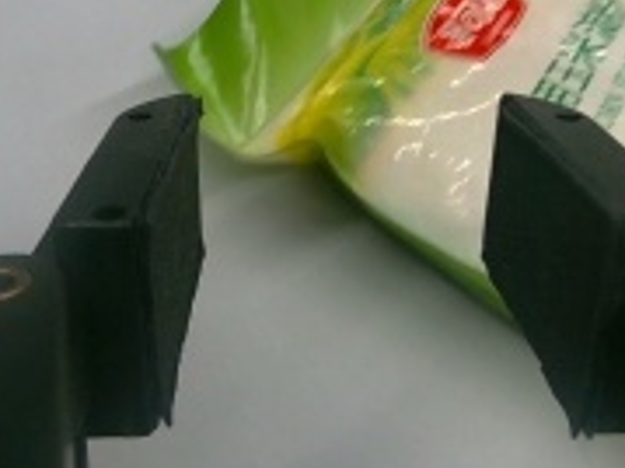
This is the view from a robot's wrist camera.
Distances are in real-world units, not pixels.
Q1. how far between the spot at (431, 340) and the spot at (371, 232)
A1. 1.2 inches

Q2. Camera distance of the spot at (26, 218)?
A2. 6.7 inches

Q3. Work out which of the spot at (1, 445) and the spot at (371, 232) is closer to the camera.
A3. The spot at (1, 445)

Q4. How far from the spot at (26, 218) is the spot at (239, 162)?
A4. 2.1 inches

Q5. The spot at (476, 26) is how far from the camera?
A5. 7.3 inches

Q6. How far does the camera sit from the spot at (546, 389)?
A6. 6.8 inches

Q7. How much distance separates the camera from the spot at (239, 162)?
A7. 7.4 inches

